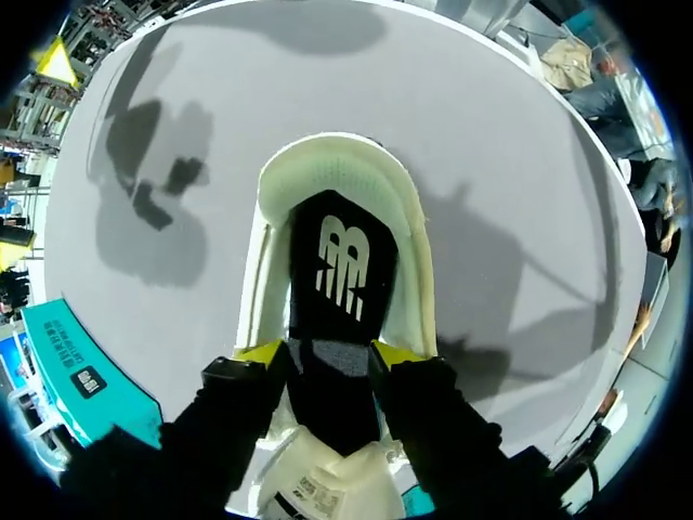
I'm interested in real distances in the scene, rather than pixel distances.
[request] Give an estimate of the distance between the spot at (x=334, y=81) and the spot at (x=522, y=360).
[reply] Close to 13.8 inches.
[request] Give an estimate of the distance between the spot at (x=462, y=141) and the spot at (x=469, y=273).
[reply] Close to 4.7 inches.
[request] Give an estimate of the distance between the spot at (x=227, y=313) and the spot at (x=223, y=300).
[reply] Close to 0.5 inches.
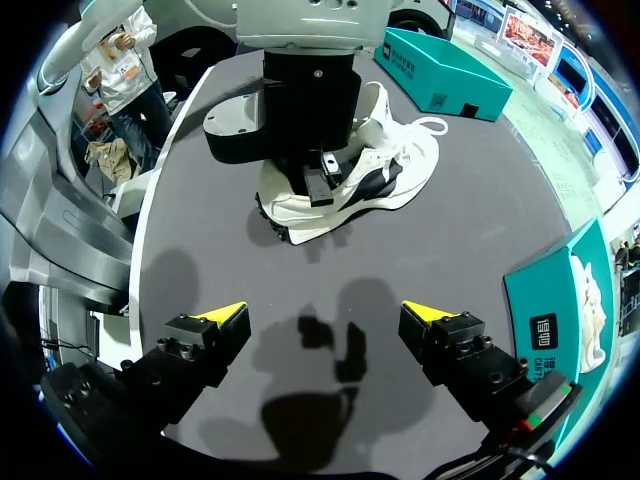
[request] Give an estimate of the distance between the spot at (x=164, y=262) and the spot at (x=233, y=394).
[reply] Close to 9.1 inches.
[request] Give an estimate of the distance between the spot at (x=440, y=79) and the spot at (x=328, y=383).
[reply] Close to 22.8 inches.
[request] Give an estimate of the distance between the spot at (x=474, y=89) and the spot at (x=464, y=198).
[reply] Close to 12.3 inches.
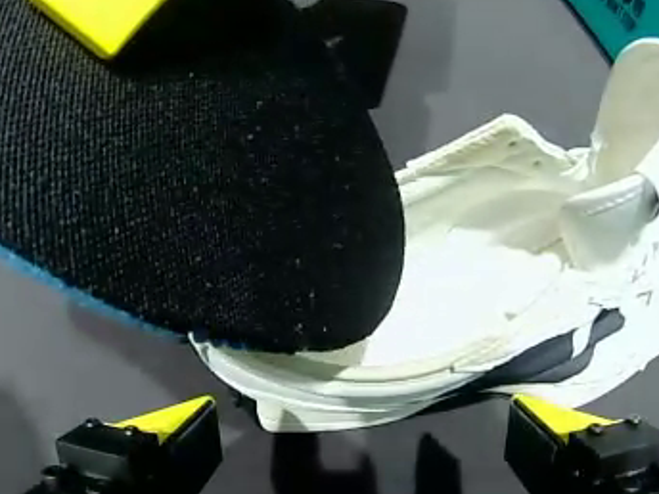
[request] Give an estimate of the distance between the spot at (x=274, y=64) and the spot at (x=424, y=435).
[reply] Close to 7.0 inches.
[request] Give an estimate of the distance between the spot at (x=477, y=138) and the spot at (x=422, y=85).
[reply] Close to 8.3 inches.
[request] Give an estimate of the distance between the spot at (x=424, y=424) and the spot at (x=642, y=460).
[reply] Close to 5.5 inches.
